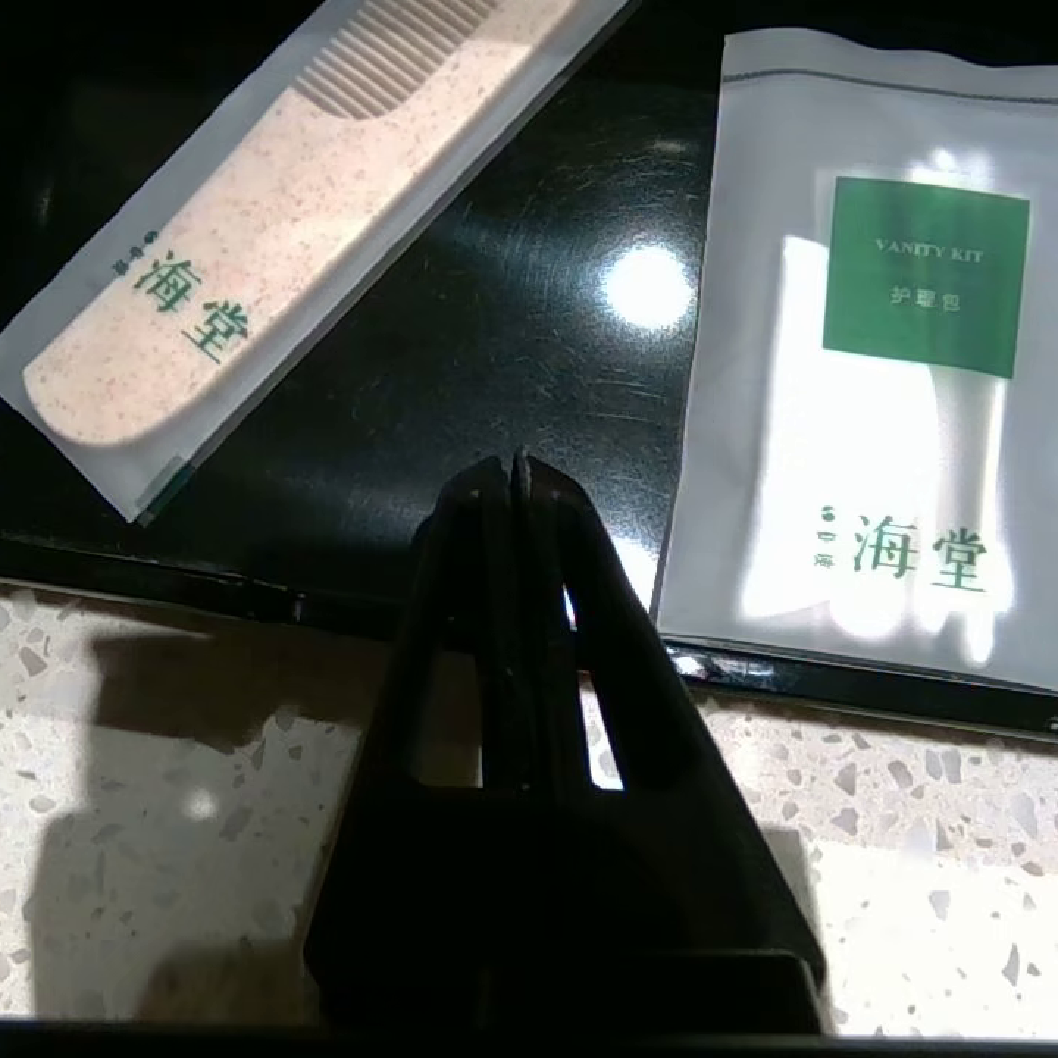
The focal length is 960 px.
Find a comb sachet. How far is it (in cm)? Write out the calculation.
Pixel: (256, 252)
Edge pixels: (220, 106), (385, 267)
Span in pixels = √((385 − 220)² + (267 − 106)²) = 231 px
True span ≈ 4.0 cm
Depth = focal length × true span ÷ span in pixels = 960 × 4.0 ÷ 231 = 16.6 cm
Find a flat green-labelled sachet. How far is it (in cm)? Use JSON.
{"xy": [907, 366], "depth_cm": 14.2}
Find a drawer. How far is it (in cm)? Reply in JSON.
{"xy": [520, 340], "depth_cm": 15.5}
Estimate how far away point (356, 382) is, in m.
0.156
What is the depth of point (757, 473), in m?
0.143
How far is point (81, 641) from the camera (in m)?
0.150
